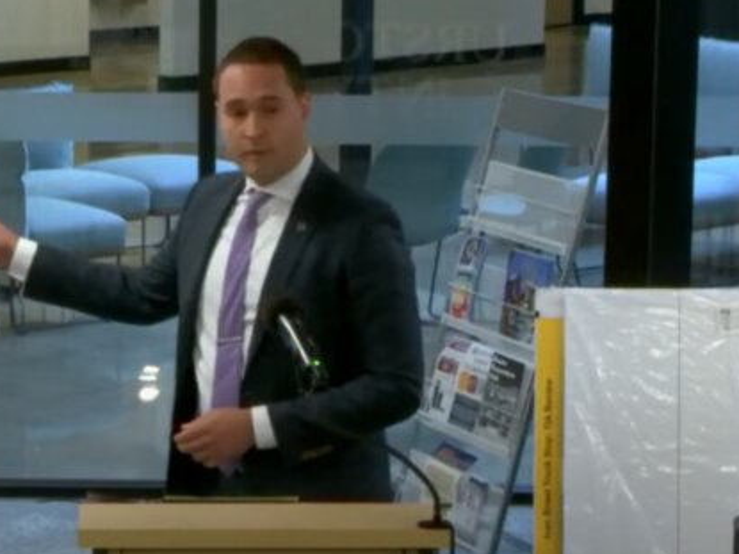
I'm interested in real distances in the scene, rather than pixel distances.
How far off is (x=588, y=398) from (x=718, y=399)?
306 millimetres

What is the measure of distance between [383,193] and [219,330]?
9.55 feet

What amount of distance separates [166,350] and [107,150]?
69 centimetres

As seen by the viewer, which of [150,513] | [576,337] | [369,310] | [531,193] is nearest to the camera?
[150,513]

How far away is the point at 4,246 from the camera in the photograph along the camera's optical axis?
15.8 ft

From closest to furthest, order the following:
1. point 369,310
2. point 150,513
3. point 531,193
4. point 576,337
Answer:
1. point 150,513
2. point 369,310
3. point 576,337
4. point 531,193

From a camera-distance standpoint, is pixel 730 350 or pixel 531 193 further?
pixel 531 193

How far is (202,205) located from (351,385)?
1.73 ft

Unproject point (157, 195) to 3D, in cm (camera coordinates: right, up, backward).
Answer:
(-64, 25, -741)

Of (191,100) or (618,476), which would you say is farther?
(191,100)

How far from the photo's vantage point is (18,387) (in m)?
7.68

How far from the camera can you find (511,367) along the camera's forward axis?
272 inches

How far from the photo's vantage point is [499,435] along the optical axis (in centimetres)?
691

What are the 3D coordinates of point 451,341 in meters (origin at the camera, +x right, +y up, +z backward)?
(0.24, -0.18, -7.10)

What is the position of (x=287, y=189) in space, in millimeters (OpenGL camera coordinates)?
(-151, 161, -4543)

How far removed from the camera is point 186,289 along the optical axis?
4.59 metres

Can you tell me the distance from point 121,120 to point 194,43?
32 cm

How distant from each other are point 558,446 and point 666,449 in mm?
252

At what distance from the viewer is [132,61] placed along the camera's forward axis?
7304 mm

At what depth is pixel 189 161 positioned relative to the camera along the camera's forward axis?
7423 millimetres

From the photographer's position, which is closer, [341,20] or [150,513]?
[150,513]

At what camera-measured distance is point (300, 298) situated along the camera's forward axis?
4422 mm

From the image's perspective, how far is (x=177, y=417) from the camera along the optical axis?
4598 mm
